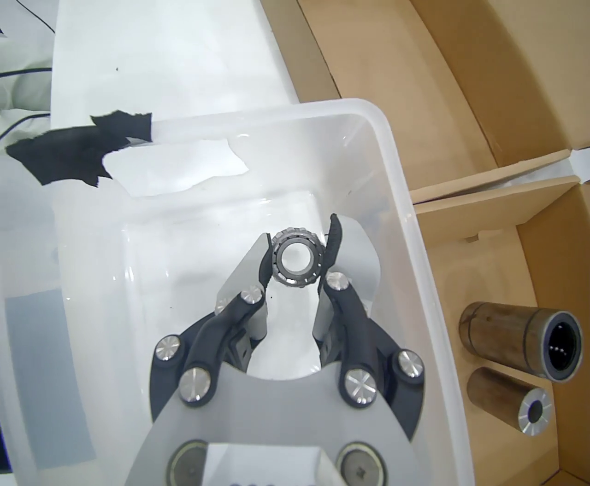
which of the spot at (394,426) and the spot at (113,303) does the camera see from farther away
the spot at (113,303)

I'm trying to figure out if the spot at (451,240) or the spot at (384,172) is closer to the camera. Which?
the spot at (384,172)

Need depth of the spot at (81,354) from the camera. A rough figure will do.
161 millimeters

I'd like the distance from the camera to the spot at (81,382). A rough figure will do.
157 millimeters

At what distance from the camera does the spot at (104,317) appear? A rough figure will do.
167 millimeters

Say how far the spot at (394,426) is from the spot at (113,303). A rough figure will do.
203 millimeters

